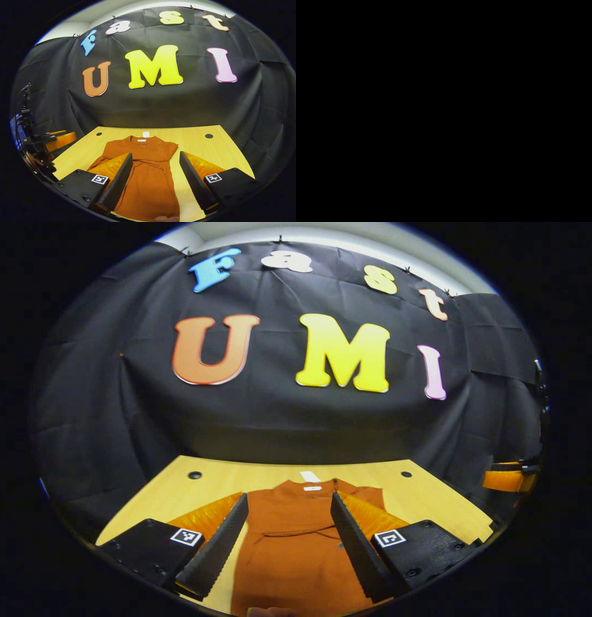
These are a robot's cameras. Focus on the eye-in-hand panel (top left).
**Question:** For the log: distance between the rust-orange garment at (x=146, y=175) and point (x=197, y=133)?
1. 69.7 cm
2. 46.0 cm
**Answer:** 2

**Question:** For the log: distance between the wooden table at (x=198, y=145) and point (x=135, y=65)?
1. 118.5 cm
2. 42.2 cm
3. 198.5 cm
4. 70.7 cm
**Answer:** 4

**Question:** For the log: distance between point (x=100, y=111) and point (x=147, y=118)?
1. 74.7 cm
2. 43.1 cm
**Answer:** 2

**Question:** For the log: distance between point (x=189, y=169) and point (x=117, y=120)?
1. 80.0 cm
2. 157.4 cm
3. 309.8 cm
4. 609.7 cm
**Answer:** 1

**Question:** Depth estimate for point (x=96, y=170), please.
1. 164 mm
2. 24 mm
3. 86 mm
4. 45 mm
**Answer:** 3

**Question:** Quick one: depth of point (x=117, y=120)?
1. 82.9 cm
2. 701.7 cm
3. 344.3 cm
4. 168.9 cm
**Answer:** 1

